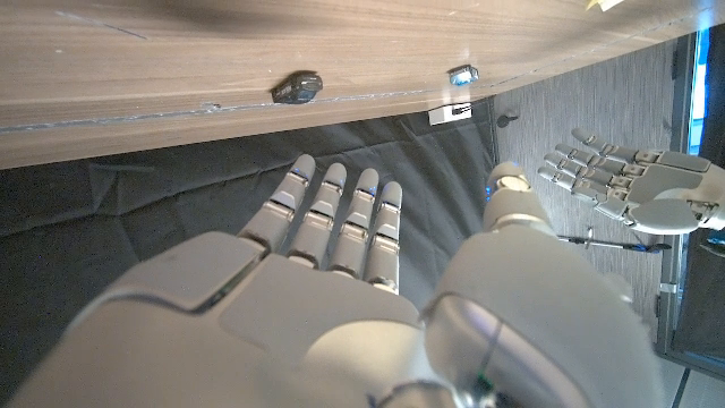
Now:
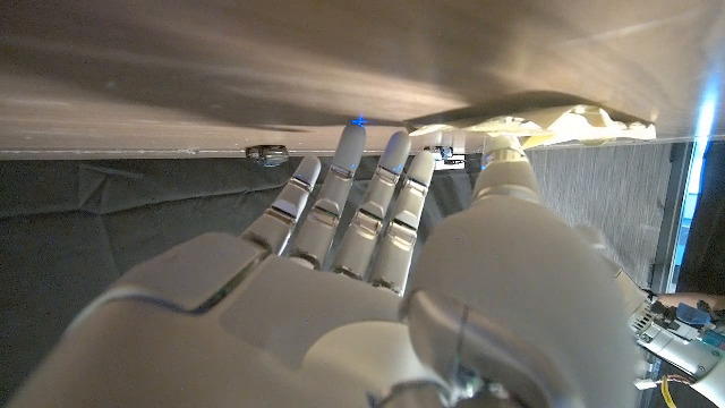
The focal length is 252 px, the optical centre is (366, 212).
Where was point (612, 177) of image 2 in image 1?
[614, 109]
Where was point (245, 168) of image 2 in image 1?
[254, 149]
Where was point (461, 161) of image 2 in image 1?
[468, 108]
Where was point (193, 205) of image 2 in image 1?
[209, 193]
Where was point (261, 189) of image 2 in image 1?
[273, 168]
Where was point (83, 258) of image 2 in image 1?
[109, 263]
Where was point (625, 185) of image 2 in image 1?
[629, 114]
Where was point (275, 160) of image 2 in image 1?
[309, 89]
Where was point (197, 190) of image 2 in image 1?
[211, 177]
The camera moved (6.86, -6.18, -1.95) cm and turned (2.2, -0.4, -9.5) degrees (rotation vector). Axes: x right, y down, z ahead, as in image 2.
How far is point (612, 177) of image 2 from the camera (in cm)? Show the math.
In image 1: (614, 109)
Lens distortion: small, but non-square pixels can throw off triangulation
Estimated depth: about 152.2 cm
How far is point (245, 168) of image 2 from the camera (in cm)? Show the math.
In image 1: (254, 149)
Lens distortion: small
Without the rotation = (254, 149) rotated by (-2.2, 0.4, 9.5) degrees = (268, 142)
Disparity in y = 142 - 168 = -26 px
Pixels from centre = 142 - 212 = -70 px
Depth = (focal length * move down - pixels from centre * move ahead) / disparity = (252 * (-6.18) - (-70) * (-1.95)) / (-26) = (-1557.36 - 136.5) / (-26) = -1693.86 / (-26) = 65.1 cm
